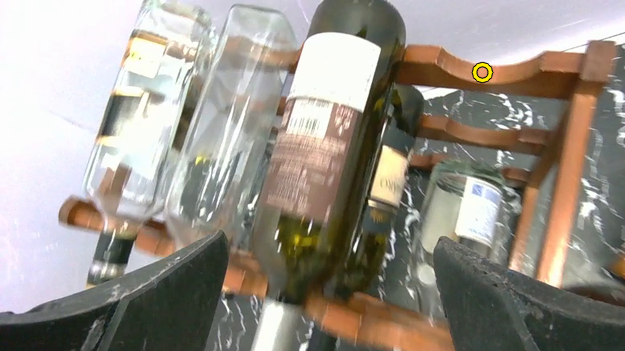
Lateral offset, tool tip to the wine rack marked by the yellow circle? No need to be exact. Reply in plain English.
5 in right, more or less.
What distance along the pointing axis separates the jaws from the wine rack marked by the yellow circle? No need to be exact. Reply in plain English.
Roughly 6 in.
